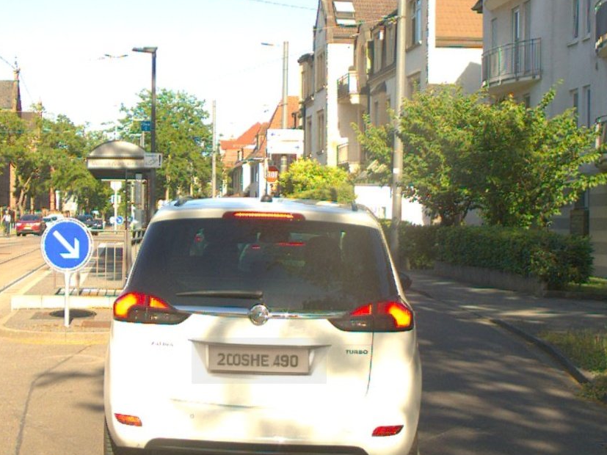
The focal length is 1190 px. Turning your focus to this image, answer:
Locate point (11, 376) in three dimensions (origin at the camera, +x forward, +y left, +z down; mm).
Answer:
(11281, 2822, 1370)

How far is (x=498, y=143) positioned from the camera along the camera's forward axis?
2915 cm

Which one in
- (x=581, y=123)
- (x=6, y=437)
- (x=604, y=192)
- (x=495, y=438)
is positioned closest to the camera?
(x=6, y=437)

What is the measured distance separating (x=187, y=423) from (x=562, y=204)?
24.3 m

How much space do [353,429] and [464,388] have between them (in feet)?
17.6

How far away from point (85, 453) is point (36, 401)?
2223 millimetres

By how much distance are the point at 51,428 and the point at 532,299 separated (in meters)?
15.9

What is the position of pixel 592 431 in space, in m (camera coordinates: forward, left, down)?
(9.53, -2.26, 1.52)

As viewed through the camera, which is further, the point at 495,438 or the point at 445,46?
the point at 445,46

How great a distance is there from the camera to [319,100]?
70.1 metres

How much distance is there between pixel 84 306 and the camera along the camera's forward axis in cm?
1753

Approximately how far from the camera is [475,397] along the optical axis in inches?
428

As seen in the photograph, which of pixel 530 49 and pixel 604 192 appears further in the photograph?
pixel 530 49

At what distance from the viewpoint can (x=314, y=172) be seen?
59.9 m

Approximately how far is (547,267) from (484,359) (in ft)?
34.5

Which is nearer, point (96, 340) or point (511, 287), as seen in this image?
point (96, 340)

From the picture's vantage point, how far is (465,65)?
50.6 m

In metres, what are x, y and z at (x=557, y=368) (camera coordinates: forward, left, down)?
(13.29, -2.77, 1.47)

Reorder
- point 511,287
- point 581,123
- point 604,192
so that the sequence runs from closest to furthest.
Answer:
1. point 511,287
2. point 604,192
3. point 581,123

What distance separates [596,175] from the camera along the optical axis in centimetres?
2871

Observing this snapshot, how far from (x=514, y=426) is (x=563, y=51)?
2725 cm

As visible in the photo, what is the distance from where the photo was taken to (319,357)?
6213 mm

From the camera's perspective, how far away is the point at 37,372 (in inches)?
450
